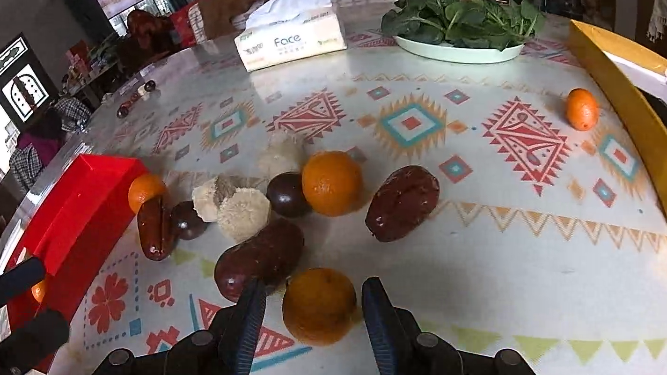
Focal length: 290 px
the orange seen at x=333, y=179 measured width (millimeters): 32
the wrinkled dark date seen at x=403, y=202 physical width (millimeters): 28
deeper of the tissue box seen at x=314, y=33 and the orange seen at x=333, y=179: tissue box
